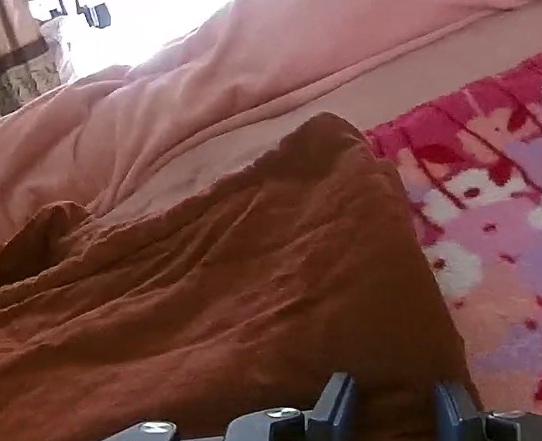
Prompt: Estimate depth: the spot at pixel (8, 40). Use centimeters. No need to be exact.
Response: Around 215 centimeters

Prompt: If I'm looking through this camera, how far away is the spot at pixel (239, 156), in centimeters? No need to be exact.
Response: Around 58 centimeters

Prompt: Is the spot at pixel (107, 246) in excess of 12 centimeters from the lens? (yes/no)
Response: Yes

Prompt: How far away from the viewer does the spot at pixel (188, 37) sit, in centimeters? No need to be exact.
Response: Around 85 centimeters

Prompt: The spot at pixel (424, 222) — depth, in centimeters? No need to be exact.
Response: Around 28 centimeters

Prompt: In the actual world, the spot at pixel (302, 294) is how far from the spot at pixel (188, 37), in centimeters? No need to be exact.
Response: Around 76 centimeters

